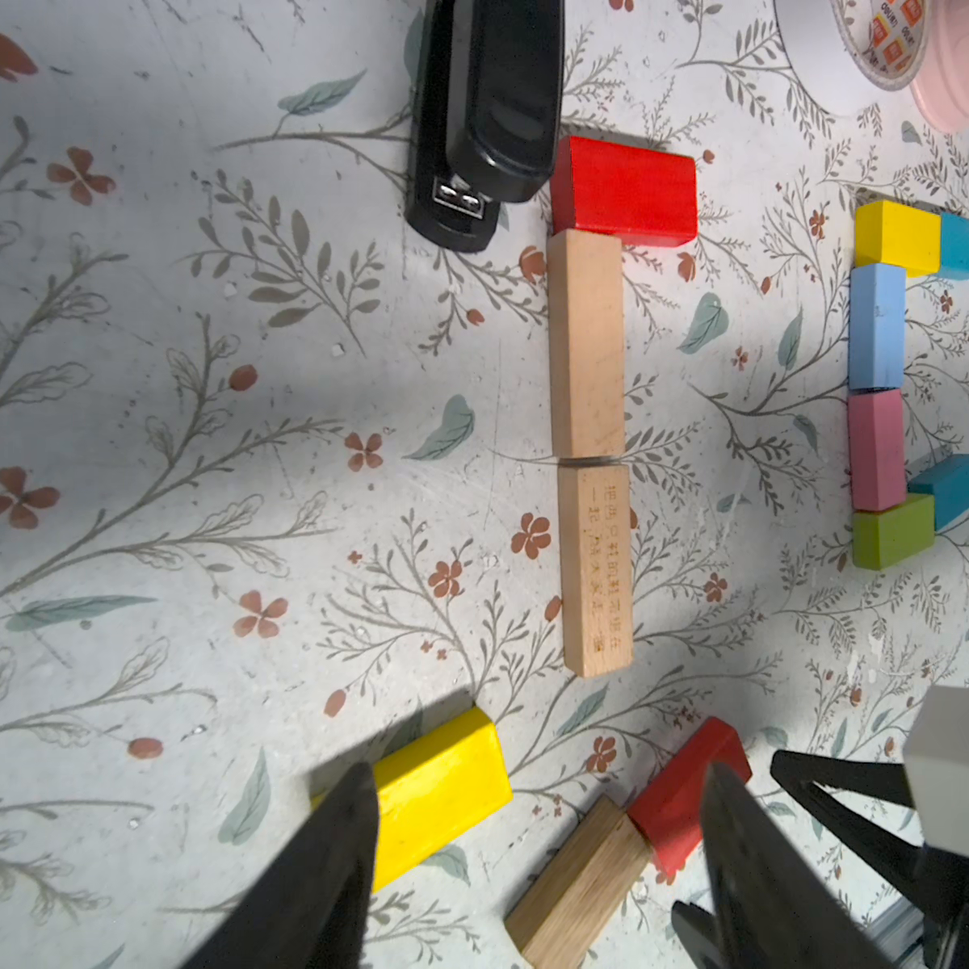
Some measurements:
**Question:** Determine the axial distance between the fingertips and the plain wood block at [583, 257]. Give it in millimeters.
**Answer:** Roughly 142 millimeters ahead of the tips.

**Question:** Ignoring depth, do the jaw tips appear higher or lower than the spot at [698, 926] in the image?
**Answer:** In the image, the jaw tips appear higher than the spot at [698, 926].

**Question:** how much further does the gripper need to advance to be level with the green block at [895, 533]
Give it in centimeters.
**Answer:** Approximately 19.9 centimeters.

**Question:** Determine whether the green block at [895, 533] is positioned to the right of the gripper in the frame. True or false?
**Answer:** true

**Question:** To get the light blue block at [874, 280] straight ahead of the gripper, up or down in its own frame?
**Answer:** To aim directly at the light blue block at [874, 280], the end effector must shift, in its own frame, up.

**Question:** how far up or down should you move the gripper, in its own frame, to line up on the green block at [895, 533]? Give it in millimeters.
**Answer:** For the arm to point straight at the green block at [895, 533], its up/down shift in the gripper's frame is 74 millimeters down.

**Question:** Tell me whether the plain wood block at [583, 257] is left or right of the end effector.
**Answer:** My answer: right.

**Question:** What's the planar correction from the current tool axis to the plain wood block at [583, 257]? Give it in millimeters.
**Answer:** Move the gripper 17 millimeters right and 68 millimeters up.

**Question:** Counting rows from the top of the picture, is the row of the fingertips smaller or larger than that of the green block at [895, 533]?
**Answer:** The row number is larger for the fingertips.

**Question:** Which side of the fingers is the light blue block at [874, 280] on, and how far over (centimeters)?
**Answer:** 17.6 centimeters right.

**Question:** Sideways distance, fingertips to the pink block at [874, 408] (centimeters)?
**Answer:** From here, 18.0 centimeters right.

